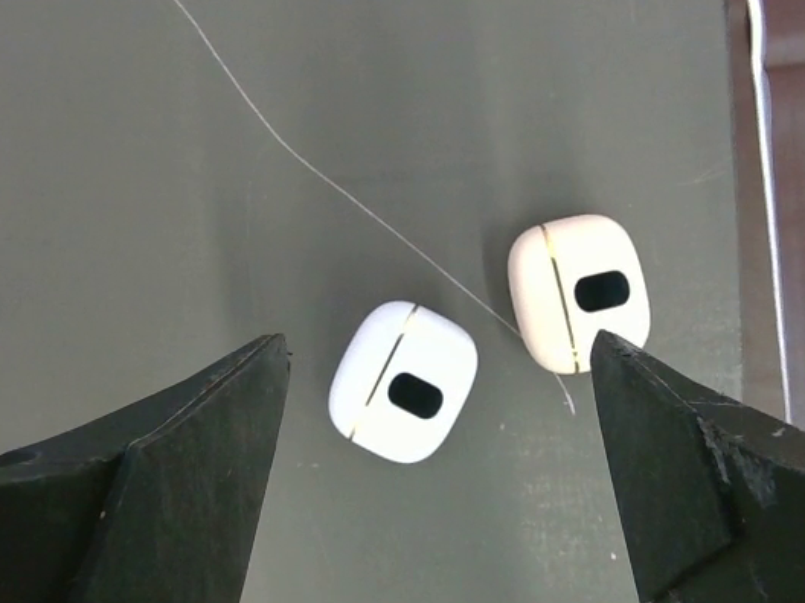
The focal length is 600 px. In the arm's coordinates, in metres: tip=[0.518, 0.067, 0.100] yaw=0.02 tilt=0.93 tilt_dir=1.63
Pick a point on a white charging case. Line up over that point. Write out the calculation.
White charging case: at (575, 271)
Going straight down, the gripper lands at: (448, 339)
Offset right in the image ≈ 0.042 m
Offset up in the image ≈ 0.022 m
Image right, in the arm's axes = (cos(yaw), sin(yaw)) = (cos(0.02), sin(0.02)) = (1.000, 0.020)
Image up, in the arm's axes = (-sin(yaw), cos(yaw)) = (-0.020, 1.000)
Move = offset right × image right + offset up × image up = 0.042 × (1.000, 0.020) + 0.022 × (-0.020, 1.000) = (0.042, 0.023) m
New position = tip + move = (0.518, 0.067) + (0.042, 0.023) = (0.560, 0.090) m
Length of the move = √(0.042² + 0.023²) = 0.048 m
Lined up already (within 0.02 m)? 0.048 ≥ 0.02, so no
